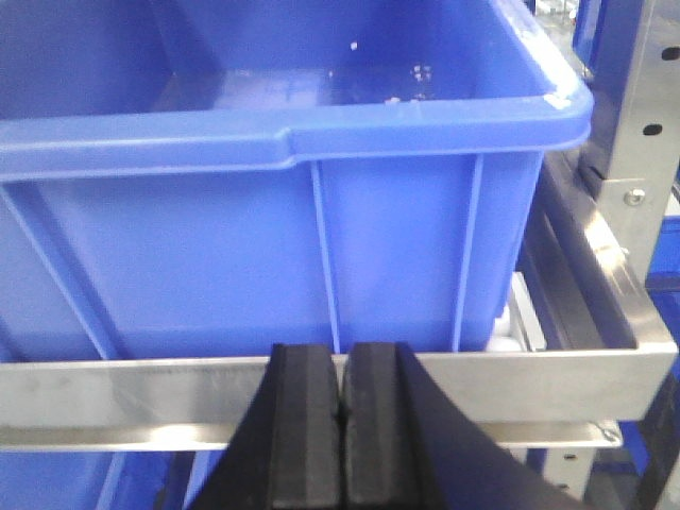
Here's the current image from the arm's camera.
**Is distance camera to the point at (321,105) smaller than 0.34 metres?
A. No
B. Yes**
A. No

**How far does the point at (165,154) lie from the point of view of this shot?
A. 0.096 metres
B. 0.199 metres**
B. 0.199 metres

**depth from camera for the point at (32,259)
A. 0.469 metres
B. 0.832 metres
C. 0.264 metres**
C. 0.264 metres

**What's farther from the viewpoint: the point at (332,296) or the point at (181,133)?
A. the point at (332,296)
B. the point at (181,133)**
A. the point at (332,296)

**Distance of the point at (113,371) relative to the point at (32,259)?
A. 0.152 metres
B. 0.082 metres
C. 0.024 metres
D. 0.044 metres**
B. 0.082 metres

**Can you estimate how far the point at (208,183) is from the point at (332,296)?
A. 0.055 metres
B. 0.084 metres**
B. 0.084 metres

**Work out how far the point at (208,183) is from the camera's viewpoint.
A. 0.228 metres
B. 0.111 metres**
A. 0.228 metres

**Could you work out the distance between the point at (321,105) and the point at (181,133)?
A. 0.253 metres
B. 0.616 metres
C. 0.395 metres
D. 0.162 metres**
C. 0.395 metres

